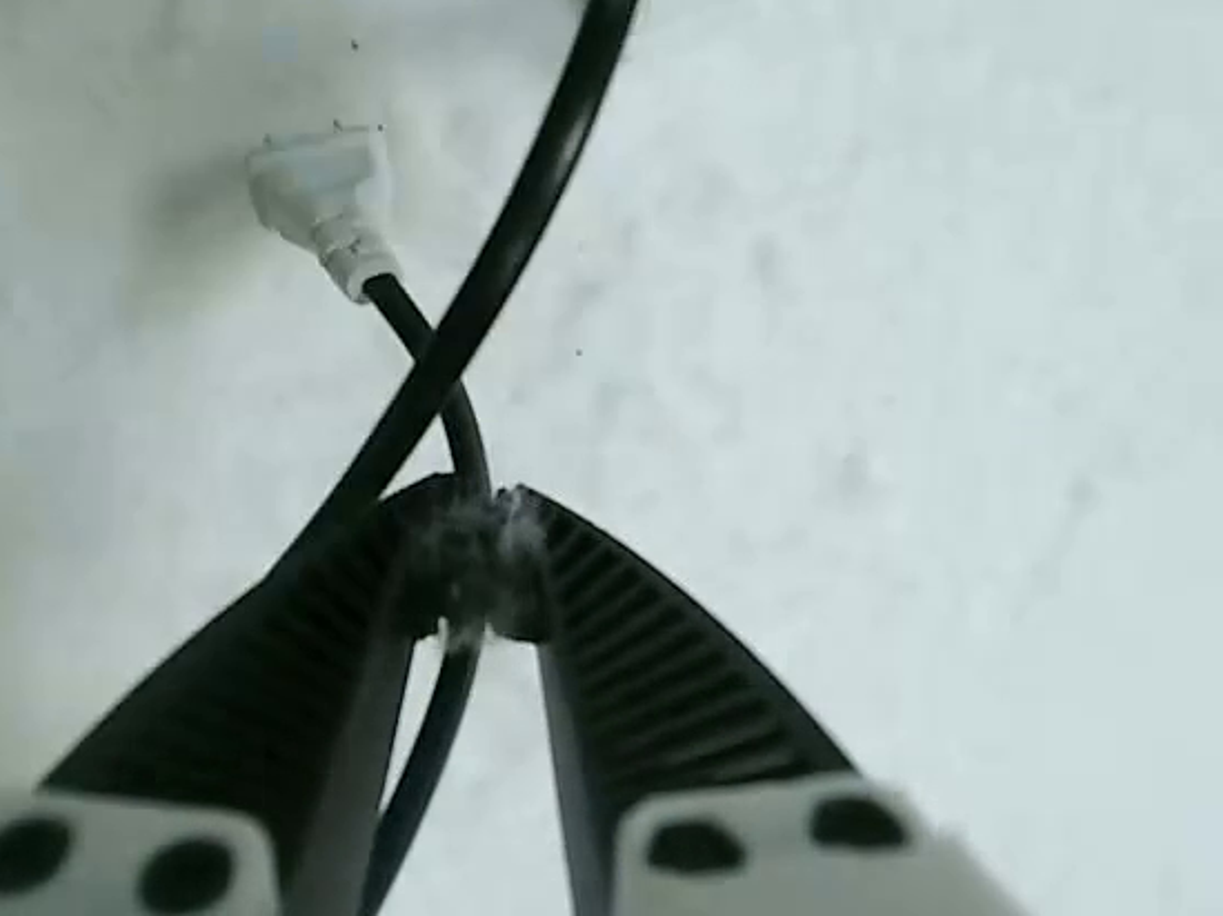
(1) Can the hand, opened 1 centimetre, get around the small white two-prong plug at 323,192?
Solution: nope
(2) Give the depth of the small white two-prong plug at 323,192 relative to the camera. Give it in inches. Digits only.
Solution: 7.3
